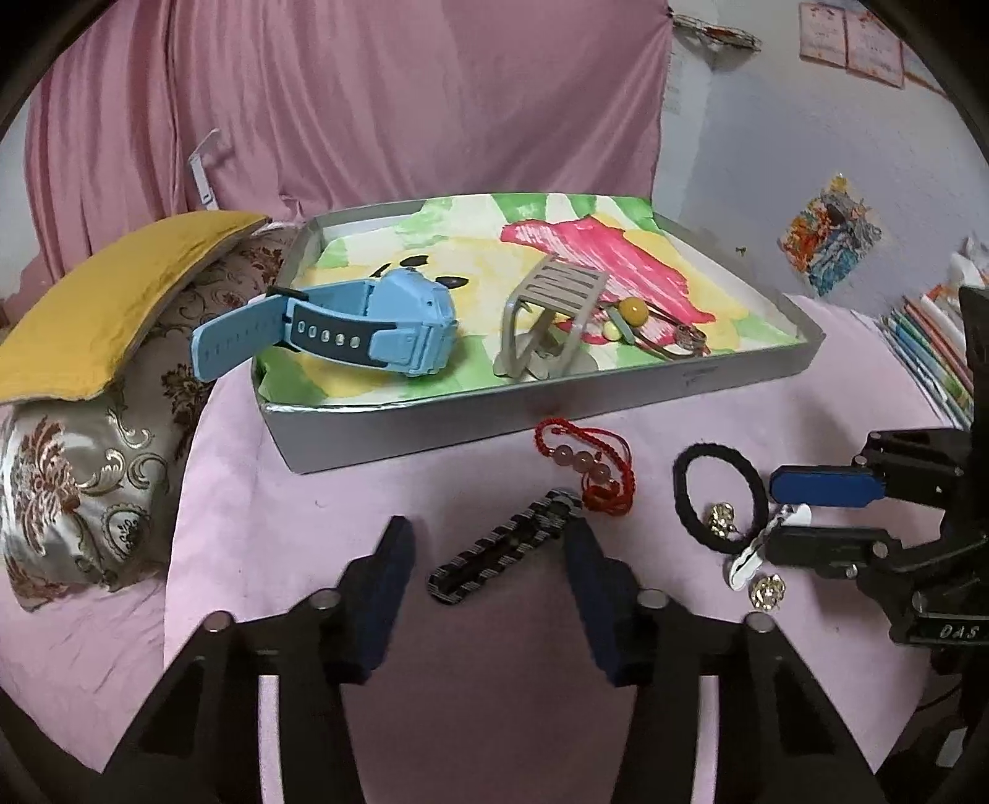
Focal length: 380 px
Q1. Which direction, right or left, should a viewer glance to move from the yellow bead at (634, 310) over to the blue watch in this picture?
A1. left

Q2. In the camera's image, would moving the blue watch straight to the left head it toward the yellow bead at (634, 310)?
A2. no

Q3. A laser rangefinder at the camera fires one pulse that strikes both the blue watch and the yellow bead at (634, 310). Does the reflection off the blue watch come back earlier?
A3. yes

